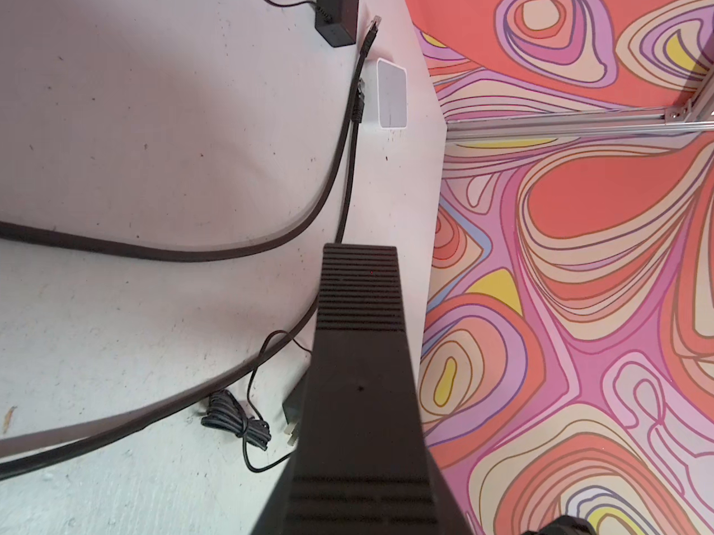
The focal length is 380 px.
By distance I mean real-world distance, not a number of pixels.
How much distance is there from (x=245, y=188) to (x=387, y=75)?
0.843 feet

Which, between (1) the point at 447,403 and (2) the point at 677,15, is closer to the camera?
(2) the point at 677,15

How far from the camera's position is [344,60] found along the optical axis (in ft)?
1.234

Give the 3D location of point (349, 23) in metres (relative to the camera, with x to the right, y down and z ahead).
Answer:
(-0.007, -0.202, 0.327)

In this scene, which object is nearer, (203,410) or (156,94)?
(156,94)

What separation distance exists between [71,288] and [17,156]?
0.054m

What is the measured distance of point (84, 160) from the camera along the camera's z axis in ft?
0.550

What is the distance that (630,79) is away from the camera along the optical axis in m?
0.650

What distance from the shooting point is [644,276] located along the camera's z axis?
0.676 meters

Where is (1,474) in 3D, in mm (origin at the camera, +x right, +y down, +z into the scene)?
(-134, 73, 144)

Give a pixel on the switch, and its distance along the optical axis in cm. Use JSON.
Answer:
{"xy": [391, 93], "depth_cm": 44.5}

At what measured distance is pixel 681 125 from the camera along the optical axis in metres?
0.684

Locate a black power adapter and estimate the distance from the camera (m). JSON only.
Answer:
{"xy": [337, 3], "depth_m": 0.311}

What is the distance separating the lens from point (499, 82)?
707 mm

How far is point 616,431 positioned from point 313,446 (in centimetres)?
77.0

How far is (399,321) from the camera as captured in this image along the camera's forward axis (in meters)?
0.101

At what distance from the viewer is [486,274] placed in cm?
78.6

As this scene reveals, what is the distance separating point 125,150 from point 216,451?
0.613ft

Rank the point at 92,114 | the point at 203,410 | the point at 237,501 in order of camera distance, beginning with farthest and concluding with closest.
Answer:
the point at 237,501 → the point at 203,410 → the point at 92,114
